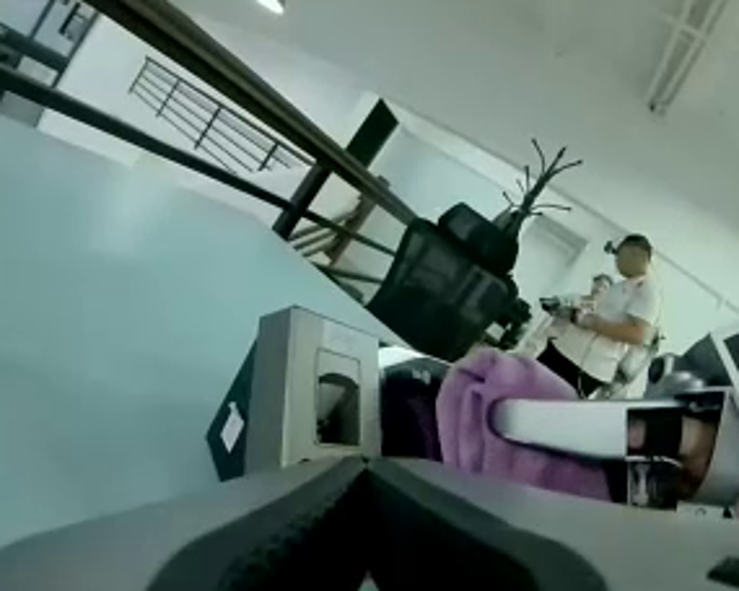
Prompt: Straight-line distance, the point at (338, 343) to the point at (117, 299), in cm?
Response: Just about 19.4 cm.

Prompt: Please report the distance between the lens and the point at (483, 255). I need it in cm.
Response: 154.9 cm.

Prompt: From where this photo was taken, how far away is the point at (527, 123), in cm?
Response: Around 354.9 cm.

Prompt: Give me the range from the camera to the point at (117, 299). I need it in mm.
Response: Around 275 mm.

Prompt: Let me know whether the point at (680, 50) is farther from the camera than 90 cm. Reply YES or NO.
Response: YES

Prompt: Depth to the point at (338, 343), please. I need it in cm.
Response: 20.2 cm.

